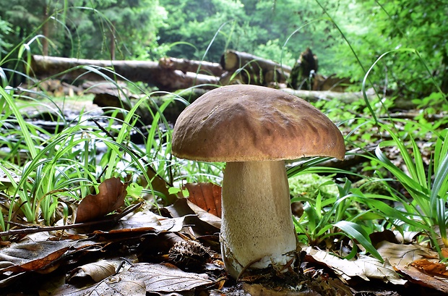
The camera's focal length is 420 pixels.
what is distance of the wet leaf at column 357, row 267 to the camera The distance between the lens and the wet leaf at column 357, row 267 is 12.7 inches.
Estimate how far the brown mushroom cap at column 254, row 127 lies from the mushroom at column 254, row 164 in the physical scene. A string stretched from the mushroom at column 254, row 164 to the brown mushroom cap at column 254, row 127 would measure 1.8 inches.
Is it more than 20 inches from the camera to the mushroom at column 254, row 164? No
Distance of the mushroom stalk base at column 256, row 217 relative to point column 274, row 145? The straight-line distance between point column 274, row 145 and the mushroom stalk base at column 256, row 217 is 2.8 inches.
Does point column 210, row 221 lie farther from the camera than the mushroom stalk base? Yes
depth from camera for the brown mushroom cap The range from the camera to the brown mushroom cap is 10.4 inches.
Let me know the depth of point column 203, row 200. From where the picture was taken, point column 203, row 200 is about 16.8 inches away.
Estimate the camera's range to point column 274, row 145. The range from the camera to point column 274, row 145 is 10.3 inches.
